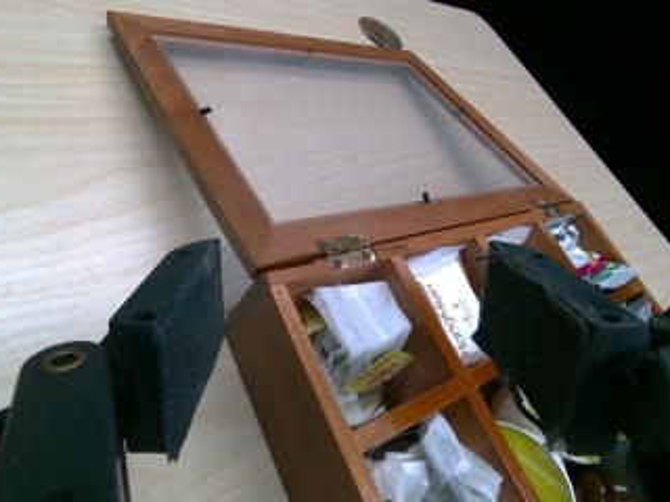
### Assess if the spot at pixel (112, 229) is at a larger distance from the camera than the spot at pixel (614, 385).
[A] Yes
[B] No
A

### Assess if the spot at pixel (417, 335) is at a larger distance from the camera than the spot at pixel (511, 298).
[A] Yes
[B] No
A

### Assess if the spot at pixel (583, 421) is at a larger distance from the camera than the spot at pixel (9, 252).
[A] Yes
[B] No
B

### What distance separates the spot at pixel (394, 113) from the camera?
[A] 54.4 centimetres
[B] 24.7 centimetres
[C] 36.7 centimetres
C

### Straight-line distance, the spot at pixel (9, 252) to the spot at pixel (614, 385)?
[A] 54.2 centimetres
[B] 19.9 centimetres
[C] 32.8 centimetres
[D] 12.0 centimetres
B

